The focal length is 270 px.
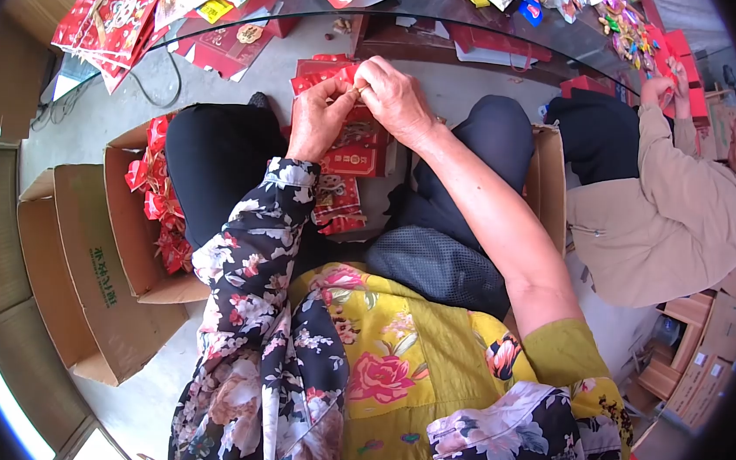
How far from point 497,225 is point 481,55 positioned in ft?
2.150

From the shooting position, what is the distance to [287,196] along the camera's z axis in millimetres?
279

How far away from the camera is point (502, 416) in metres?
0.137

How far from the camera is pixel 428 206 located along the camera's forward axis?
42.9 cm

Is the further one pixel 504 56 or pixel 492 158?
pixel 504 56

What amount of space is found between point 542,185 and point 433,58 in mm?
498

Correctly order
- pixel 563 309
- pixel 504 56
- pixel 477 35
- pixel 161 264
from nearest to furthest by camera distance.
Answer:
pixel 563 309
pixel 477 35
pixel 161 264
pixel 504 56

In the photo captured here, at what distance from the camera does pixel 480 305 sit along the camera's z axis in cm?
33.5

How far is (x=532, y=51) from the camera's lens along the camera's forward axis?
53.1cm

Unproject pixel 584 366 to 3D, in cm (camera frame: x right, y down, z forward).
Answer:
(19.5, 12.9, 15.8)

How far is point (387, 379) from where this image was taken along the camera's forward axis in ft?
0.729

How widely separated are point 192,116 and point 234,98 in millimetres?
529

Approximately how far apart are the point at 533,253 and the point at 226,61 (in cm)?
92.3

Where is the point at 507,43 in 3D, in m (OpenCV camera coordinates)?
(0.386, -0.490, 0.521)

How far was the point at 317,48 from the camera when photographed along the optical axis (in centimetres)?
67.6

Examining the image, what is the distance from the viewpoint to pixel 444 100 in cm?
78.6

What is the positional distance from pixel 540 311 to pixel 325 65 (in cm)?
60.0

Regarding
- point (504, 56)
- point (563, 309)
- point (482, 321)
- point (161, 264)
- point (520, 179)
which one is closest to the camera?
point (563, 309)

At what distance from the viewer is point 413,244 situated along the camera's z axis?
14.12 inches

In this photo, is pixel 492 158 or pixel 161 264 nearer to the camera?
pixel 492 158

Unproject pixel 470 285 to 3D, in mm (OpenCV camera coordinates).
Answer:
(135, 74, 330)

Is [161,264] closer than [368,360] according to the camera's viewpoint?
No

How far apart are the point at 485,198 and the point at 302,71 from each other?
465 millimetres
